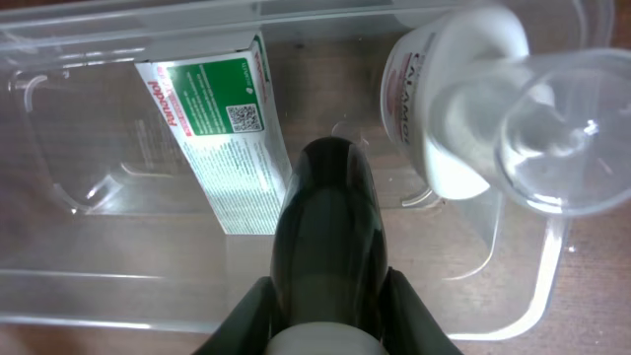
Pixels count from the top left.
closer: the surface at (476, 144) or the surface at (222, 224):
The surface at (476, 144).
the surface at (222, 224) to the surface at (476, 144) dist:
164 millimetres.
the surface at (138, 163) distance from lens:
234 millimetres.
